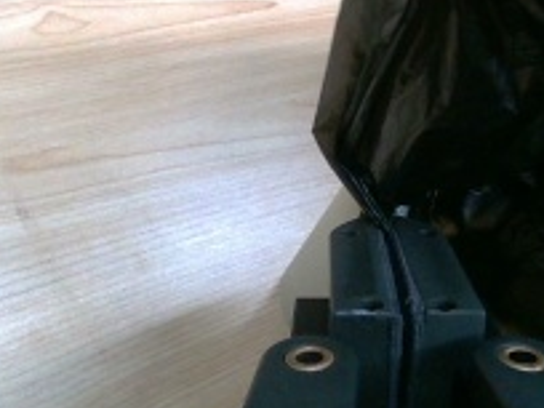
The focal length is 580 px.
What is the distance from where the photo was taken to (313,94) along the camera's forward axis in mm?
264

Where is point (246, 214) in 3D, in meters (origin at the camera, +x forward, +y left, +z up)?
(0.218, 0.009, -0.004)

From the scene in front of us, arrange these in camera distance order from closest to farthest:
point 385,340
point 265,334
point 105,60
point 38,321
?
point 385,340, point 38,321, point 265,334, point 105,60

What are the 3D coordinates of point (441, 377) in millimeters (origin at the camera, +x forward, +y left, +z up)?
(78, -24, -24)

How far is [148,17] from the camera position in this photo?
254 millimetres

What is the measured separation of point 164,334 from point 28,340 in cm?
3.8

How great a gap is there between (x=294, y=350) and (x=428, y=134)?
45 mm

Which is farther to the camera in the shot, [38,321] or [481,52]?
[38,321]

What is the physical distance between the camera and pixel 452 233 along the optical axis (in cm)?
11.3

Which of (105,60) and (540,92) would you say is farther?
(105,60)

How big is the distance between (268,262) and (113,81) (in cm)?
9.1

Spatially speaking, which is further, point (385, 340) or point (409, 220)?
point (409, 220)

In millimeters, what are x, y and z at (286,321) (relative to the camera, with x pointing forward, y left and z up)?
(198, -5, -41)

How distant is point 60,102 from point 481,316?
0.595ft

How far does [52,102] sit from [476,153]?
16.5 centimetres

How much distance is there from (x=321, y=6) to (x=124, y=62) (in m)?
0.11

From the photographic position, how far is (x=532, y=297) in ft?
0.34

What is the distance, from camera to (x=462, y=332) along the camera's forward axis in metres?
0.08

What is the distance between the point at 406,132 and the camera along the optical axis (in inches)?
3.94

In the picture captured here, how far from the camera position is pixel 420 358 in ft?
0.25

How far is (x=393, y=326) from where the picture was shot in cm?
7.8

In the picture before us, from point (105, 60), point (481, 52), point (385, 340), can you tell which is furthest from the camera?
point (105, 60)

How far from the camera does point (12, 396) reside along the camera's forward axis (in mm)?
161
